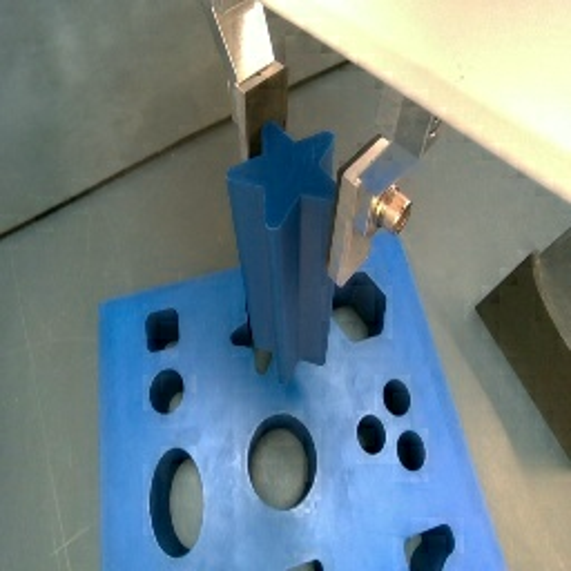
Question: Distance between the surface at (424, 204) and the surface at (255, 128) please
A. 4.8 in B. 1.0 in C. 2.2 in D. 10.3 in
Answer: D

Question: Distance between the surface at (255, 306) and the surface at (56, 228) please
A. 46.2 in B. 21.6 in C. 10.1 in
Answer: C

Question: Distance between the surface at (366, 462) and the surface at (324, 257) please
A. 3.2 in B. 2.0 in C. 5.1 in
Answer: C

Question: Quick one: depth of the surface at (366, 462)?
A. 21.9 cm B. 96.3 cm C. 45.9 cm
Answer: A

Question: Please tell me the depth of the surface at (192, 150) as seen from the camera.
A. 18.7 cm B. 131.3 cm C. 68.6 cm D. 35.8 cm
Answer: D

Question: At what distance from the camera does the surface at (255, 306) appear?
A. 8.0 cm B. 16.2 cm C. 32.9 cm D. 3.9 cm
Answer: B

